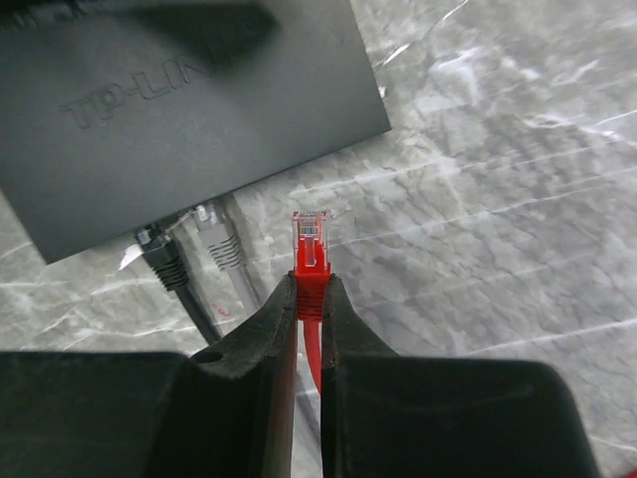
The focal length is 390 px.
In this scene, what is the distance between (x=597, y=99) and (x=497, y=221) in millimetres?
67

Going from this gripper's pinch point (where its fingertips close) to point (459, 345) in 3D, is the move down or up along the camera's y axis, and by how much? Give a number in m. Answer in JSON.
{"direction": "down", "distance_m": 0.038}

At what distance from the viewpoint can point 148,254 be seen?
0.577 feet

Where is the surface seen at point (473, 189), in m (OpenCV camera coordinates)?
(0.069, -0.022, 0.183)

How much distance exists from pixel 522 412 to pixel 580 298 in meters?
0.202

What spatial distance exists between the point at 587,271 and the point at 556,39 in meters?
0.110

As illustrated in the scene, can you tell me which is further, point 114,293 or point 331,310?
point 114,293

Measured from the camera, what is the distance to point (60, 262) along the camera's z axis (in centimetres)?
19.6

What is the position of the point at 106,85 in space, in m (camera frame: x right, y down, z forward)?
(-0.084, -0.058, 0.148)

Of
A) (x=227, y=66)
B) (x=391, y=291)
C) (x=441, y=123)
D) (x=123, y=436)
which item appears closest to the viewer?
(x=123, y=436)

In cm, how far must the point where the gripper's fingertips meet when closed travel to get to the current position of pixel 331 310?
4.5

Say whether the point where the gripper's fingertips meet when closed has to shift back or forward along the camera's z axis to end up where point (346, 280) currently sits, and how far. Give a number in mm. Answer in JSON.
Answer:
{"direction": "forward", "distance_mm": 47}

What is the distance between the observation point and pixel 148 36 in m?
0.143

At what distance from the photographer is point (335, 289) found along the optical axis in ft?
0.409

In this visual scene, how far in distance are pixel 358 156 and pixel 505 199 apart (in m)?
0.072

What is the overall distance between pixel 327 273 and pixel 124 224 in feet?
0.298

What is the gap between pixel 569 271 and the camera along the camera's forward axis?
7.61 inches

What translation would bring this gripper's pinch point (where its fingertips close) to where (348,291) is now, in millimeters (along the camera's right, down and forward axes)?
(17, 9, 48)

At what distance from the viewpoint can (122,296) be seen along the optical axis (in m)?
0.200

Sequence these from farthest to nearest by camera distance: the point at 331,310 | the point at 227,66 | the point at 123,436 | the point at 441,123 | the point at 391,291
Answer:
the point at 391,291 → the point at 441,123 → the point at 227,66 → the point at 331,310 → the point at 123,436

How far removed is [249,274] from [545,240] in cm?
14.6

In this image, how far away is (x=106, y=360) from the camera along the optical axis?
0.034 metres

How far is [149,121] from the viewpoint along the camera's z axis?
15.2cm

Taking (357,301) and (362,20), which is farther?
(357,301)

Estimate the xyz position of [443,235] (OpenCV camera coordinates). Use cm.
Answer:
(5.7, -0.1, 18.9)

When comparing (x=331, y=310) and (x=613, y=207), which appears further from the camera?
(x=613, y=207)

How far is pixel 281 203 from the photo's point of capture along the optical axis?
0.185 metres
